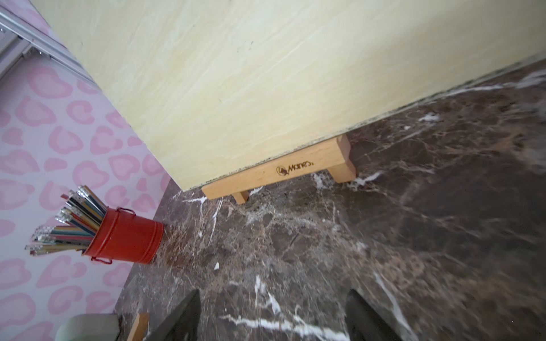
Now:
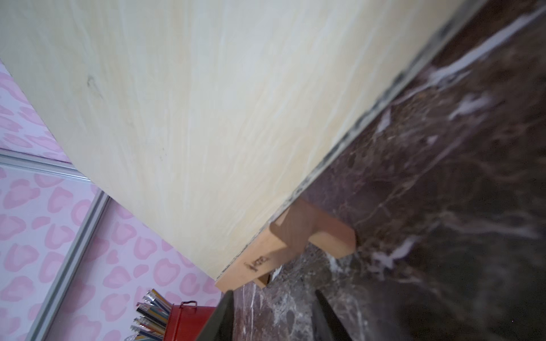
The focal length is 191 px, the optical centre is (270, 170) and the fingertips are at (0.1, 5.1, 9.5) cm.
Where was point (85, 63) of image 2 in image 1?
out of view
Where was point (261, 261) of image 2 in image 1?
[301, 166]
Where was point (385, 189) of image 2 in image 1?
[371, 146]
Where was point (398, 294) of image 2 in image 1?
[363, 196]
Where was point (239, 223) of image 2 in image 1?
[279, 136]
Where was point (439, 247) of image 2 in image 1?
[393, 176]
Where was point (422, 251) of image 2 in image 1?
[383, 177]
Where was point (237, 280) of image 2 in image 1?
[248, 183]
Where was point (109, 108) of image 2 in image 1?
out of view
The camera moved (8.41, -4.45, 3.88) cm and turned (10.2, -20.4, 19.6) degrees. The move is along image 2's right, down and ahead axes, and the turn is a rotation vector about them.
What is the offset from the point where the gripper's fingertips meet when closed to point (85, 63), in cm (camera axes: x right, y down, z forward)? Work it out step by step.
In image 1: out of view, so can't triangulate
Depth by eye ≈ 11.5 cm
Right of the camera ≈ -11.2 cm
Down from the camera ≈ -6.1 cm
Offset = (right, down, depth) - fingertips = (-11.2, -6.1, 11.5) - (0.1, 5.1, 9.5) = (-11.3, -11.2, 2.0) cm
If I closed now, would that point be between the fingertips? no
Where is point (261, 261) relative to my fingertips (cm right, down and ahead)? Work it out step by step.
In image 1: (301, 166)
Lens distortion: small
Without the rotation = (301, 166) rotated by (-10.2, 20.4, -19.6) degrees = (380, 177)
Parallax in x = 380 - 261 = 119 px
Pixels from centre = 380 - 270 = 110 px
Depth = (focal length · move right - pixels from centre · move ahead) / parallax = (191 · 8.41 - 110 · 3.88) / 119 = (1606.31 - 426.8) / 119 = 1179.51 / 119 = 9.9 cm
Right of the camera ≈ -0.5 cm
Down from the camera ≈ 4.4 cm
Offset = (right, down, depth) - fingertips = (-0.5, 4.4, 9.9) - (0.1, 5.1, 9.5) = (-0.6, -0.7, 0.4) cm
If I closed now, would that point be between the fingertips? maybe
